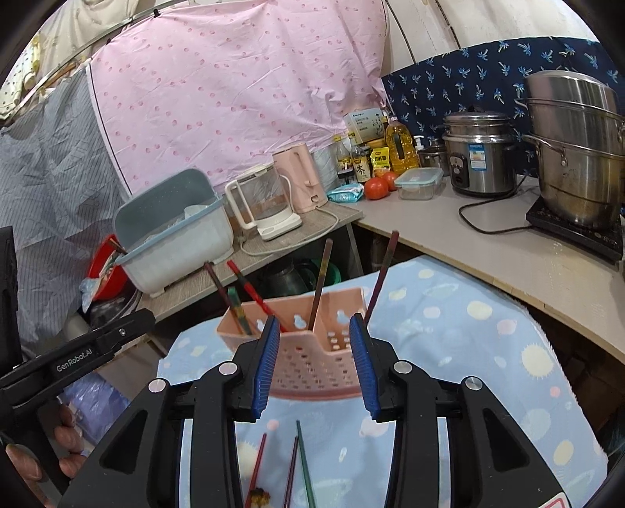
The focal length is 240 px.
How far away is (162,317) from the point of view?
571 mm

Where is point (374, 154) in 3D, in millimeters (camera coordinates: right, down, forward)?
(253, -461, 941)

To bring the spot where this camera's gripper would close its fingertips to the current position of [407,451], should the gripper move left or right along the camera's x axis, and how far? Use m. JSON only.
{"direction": "right", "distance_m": 0.022}

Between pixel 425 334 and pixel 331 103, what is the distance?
1066 mm

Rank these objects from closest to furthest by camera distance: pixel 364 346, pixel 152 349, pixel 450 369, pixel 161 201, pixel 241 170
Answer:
pixel 364 346, pixel 450 369, pixel 152 349, pixel 161 201, pixel 241 170

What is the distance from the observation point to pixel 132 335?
0.440 feet

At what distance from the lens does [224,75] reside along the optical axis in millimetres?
694

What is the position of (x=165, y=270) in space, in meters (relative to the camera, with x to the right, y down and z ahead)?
(-0.459, 0.024, 0.644)

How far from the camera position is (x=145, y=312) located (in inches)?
6.14

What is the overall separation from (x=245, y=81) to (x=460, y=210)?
35.88 inches

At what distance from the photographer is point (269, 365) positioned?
9.4cm

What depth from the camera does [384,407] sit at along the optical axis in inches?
2.52

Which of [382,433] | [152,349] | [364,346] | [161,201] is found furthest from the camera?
[161,201]

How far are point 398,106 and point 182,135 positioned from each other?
1019 mm

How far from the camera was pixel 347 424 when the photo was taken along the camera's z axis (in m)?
0.26

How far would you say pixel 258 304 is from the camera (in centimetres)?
31.2

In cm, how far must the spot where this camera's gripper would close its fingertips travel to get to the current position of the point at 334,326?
19.2

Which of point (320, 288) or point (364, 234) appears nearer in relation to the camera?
point (320, 288)

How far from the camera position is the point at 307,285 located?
890 mm

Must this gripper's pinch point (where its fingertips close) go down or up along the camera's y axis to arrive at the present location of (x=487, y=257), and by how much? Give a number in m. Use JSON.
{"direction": "up", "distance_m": 0.048}

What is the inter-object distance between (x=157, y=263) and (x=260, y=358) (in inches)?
27.65

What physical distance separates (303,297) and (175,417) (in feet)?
0.79

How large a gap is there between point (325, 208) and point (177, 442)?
829 millimetres

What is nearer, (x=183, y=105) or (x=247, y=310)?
(x=247, y=310)

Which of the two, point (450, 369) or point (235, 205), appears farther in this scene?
point (235, 205)

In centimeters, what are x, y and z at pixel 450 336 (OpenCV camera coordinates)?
(21.1, 11.4, 32.3)

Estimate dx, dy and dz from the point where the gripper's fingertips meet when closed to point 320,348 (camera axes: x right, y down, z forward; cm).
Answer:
(0.5, 5.6, 12.3)
